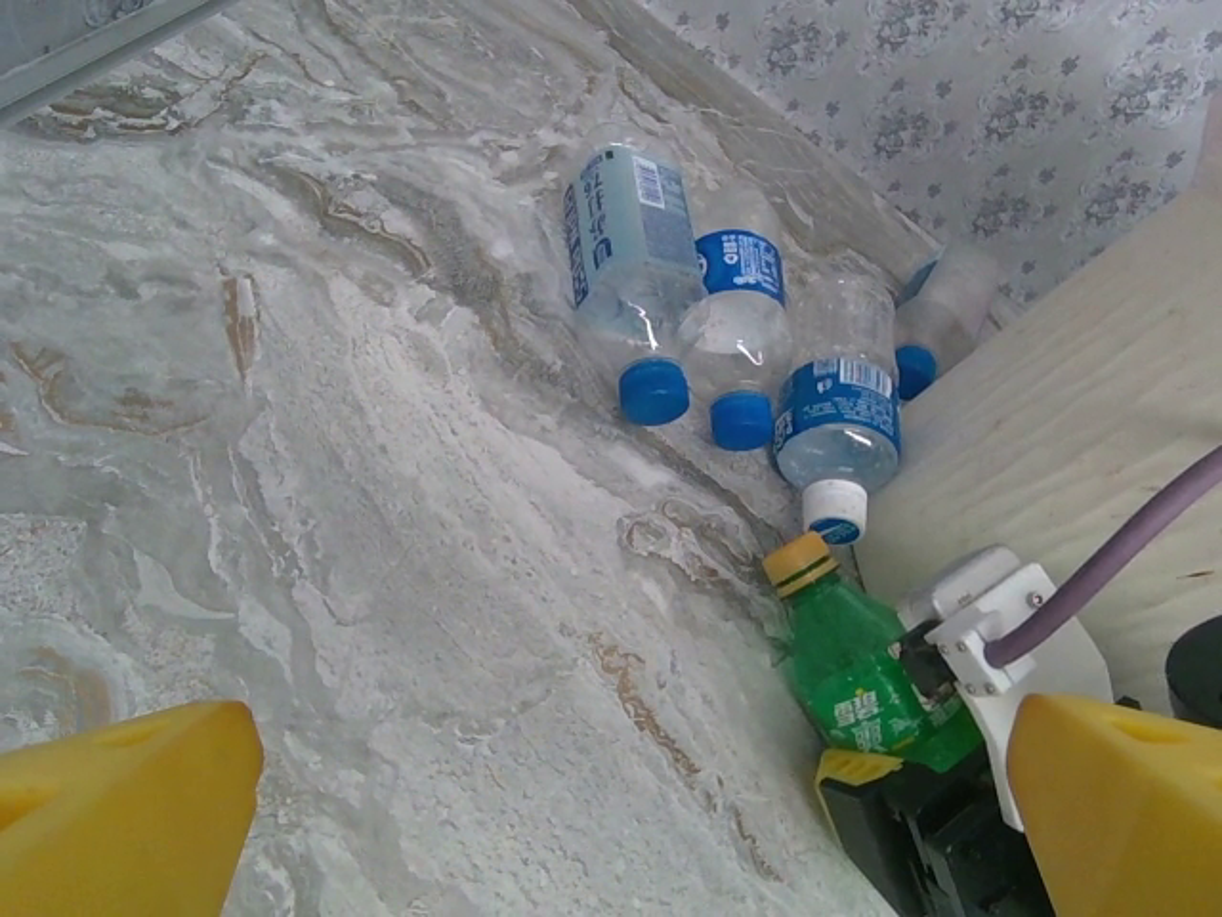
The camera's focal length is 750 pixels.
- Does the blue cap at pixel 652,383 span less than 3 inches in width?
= yes
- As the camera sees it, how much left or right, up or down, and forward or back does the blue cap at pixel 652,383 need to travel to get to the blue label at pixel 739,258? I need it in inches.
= right: 1.9, up: 2.8, forward: 1.9
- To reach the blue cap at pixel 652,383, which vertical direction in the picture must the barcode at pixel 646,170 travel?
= down
